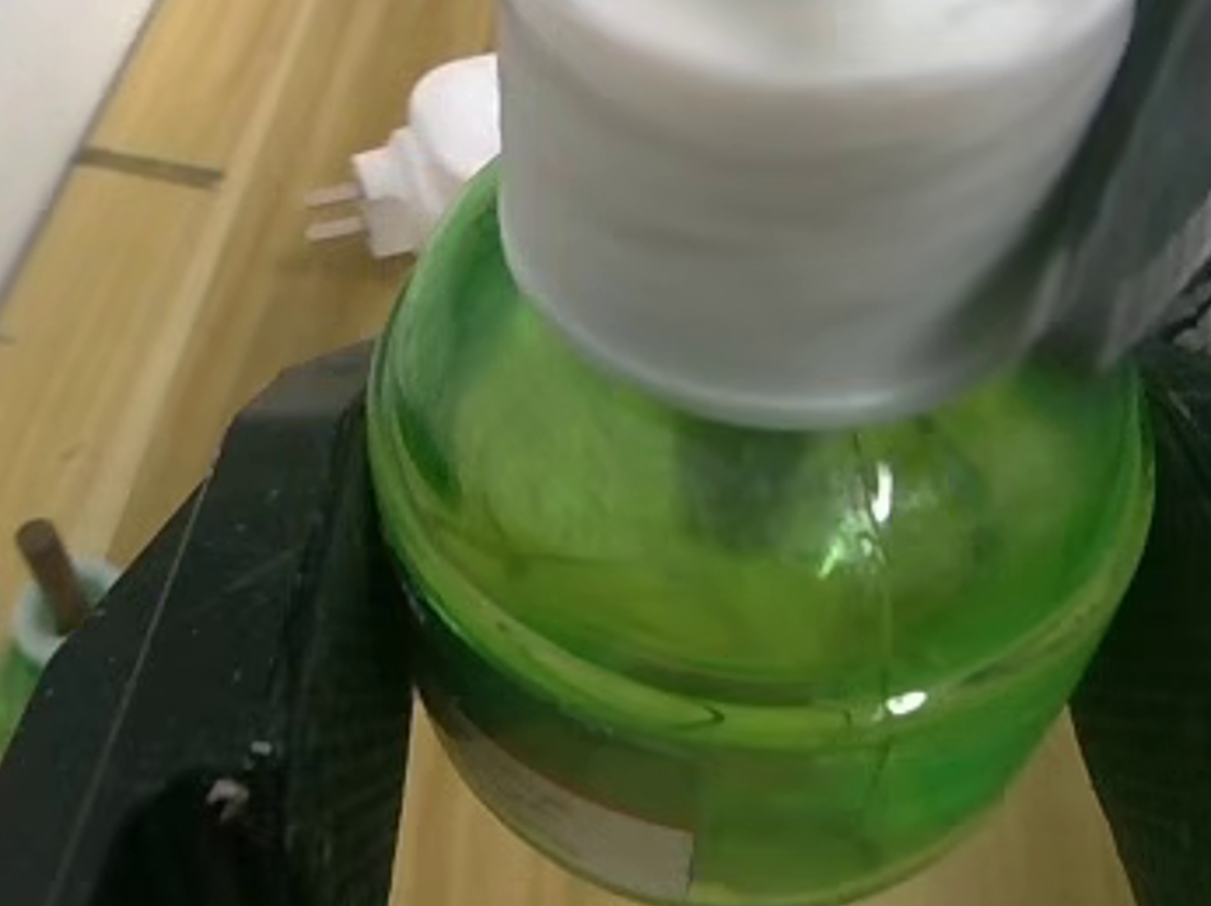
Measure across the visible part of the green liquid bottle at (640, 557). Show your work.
True size ≈ 3.6 cm
Edge pixels: (376, 473), (1066, 694)
Size in the image = sqrt((1066 - 376)^2 + (694 - 473)^2) = 725 px
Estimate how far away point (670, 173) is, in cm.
5.2
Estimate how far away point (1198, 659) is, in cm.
6.7
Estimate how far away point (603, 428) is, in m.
0.062
